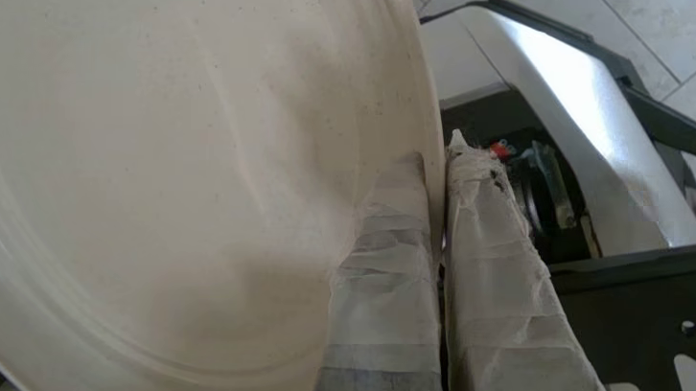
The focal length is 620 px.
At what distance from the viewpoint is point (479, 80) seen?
26.19 inches

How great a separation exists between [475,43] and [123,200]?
51.2cm

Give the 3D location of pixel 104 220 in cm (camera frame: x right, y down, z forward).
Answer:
(-8.4, 0.9, 22.0)

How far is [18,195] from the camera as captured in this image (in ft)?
0.72

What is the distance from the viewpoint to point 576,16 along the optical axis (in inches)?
32.38

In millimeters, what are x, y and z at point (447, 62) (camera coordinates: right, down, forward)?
(112, -148, 682)

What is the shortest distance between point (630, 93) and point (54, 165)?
569 millimetres

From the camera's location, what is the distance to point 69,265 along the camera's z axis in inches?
8.68

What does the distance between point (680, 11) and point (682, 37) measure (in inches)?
1.34

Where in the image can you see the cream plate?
(114,140)

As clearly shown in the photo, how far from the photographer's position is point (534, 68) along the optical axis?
0.63 meters

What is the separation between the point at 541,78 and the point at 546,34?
45 millimetres

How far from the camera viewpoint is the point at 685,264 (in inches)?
9.01

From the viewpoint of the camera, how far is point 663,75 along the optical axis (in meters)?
0.79

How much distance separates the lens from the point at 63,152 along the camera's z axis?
0.713 ft
